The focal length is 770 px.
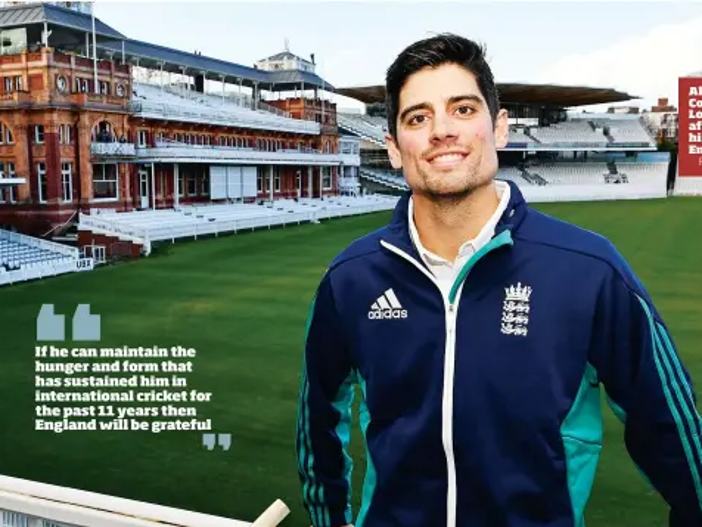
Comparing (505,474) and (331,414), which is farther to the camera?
(331,414)

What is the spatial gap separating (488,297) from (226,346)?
418 centimetres

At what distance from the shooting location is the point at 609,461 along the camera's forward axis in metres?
3.13

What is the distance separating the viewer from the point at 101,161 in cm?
926

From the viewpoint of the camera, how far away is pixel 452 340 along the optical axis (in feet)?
3.01

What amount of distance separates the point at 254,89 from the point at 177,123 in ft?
7.91

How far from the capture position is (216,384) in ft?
13.8

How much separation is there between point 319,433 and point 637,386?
18.0 inches

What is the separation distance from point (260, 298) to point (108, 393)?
276 centimetres

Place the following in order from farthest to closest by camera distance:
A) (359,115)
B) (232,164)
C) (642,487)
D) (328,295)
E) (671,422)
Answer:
(232,164) > (359,115) > (642,487) > (328,295) > (671,422)

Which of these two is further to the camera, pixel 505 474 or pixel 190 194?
pixel 190 194

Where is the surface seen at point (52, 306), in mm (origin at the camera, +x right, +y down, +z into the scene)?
(-2197, 315, 5687)

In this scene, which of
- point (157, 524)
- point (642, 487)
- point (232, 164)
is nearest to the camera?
point (157, 524)

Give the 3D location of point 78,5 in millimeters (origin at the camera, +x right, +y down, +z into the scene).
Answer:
(-2921, -2772, 8294)

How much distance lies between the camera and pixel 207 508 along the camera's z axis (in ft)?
9.67

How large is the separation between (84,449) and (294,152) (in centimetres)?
913

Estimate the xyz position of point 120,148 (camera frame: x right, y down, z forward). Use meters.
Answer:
(-2.88, -1.43, 9.61)

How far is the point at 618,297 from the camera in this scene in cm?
85

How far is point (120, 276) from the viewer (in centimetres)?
702

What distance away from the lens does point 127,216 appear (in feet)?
28.0

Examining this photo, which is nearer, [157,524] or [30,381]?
[157,524]

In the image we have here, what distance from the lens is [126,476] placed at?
3217 mm

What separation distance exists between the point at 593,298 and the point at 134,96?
35.7ft
